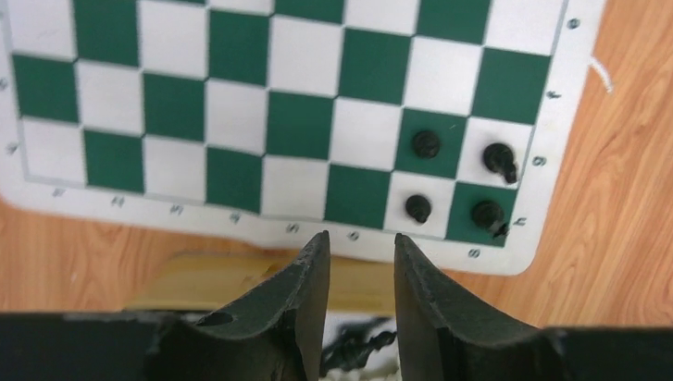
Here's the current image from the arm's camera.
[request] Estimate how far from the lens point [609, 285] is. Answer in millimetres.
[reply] Roughly 237 millimetres from the viewpoint.
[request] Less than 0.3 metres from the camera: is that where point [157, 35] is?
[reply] Yes
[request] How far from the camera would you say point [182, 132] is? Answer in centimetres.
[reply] Looks like 23.8 centimetres.
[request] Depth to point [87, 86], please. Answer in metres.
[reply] Roughly 0.236 metres.
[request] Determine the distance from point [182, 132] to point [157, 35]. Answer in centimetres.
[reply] That's roughly 5.3 centimetres.
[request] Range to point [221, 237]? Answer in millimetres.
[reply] The camera is 256 millimetres from point [221, 237].
